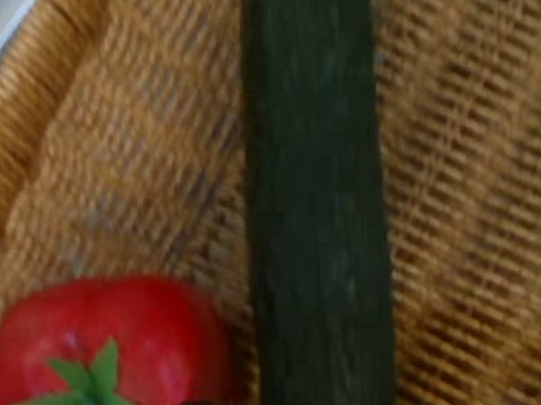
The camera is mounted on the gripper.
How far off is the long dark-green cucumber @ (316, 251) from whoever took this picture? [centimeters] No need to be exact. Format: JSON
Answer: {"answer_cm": 24}
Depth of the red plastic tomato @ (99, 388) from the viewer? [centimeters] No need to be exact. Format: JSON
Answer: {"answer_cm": 23}
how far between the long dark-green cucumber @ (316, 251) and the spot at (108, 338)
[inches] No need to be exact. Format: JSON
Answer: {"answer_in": 2}
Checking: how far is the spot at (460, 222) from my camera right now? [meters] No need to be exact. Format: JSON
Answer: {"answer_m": 0.28}
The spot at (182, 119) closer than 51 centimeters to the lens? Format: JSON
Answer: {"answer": true}
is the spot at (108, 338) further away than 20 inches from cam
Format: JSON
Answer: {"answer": false}
